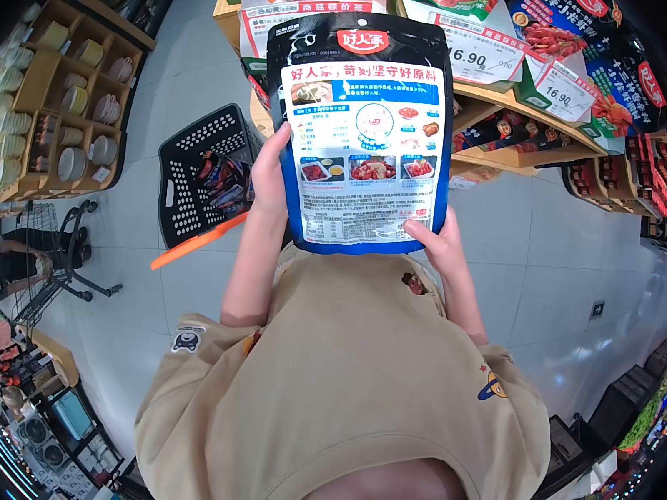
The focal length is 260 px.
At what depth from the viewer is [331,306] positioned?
0.845ft

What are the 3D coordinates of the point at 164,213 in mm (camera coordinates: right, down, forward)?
(-605, -138, 767)

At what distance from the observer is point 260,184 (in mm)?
225

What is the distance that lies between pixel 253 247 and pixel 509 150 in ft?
2.695

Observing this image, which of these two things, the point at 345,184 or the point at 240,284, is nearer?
the point at 345,184

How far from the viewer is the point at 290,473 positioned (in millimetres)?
110

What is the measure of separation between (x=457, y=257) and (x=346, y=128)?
0.185 meters

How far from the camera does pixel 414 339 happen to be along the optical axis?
217mm

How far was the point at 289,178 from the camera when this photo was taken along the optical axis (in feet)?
0.809

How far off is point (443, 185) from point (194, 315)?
1.165ft

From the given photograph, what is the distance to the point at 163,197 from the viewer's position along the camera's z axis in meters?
0.780

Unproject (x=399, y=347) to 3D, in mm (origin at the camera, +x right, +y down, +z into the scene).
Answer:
(58, 83, 204)

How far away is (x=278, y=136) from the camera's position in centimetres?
19.8

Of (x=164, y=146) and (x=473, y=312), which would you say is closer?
(x=473, y=312)

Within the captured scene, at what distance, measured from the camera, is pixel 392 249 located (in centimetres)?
28.5

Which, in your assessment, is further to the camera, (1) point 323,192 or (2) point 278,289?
(2) point 278,289

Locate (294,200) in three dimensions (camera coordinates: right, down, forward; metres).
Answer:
(-0.041, -0.052, 0.261)

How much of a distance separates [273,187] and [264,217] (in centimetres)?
4.0

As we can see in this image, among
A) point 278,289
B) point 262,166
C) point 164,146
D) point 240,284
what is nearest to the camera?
point 262,166

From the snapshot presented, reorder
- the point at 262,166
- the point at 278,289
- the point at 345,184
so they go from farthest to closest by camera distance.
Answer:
the point at 278,289, the point at 345,184, the point at 262,166

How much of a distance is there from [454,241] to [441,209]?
0.124 feet

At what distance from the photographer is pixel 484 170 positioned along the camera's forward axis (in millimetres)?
913

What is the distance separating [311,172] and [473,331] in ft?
1.004
